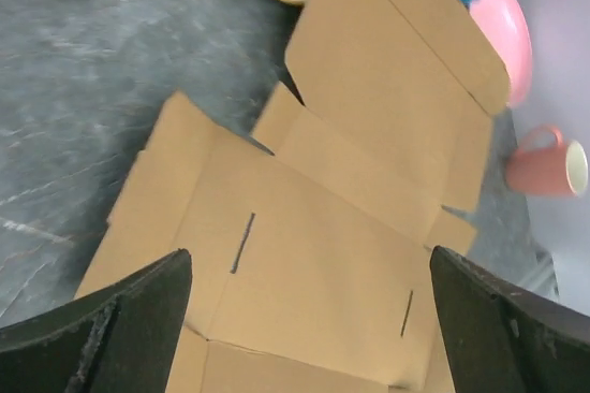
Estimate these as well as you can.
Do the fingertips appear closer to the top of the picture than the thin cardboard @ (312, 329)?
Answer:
yes
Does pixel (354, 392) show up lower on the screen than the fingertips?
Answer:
yes
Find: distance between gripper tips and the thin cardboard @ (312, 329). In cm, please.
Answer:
31.3 cm
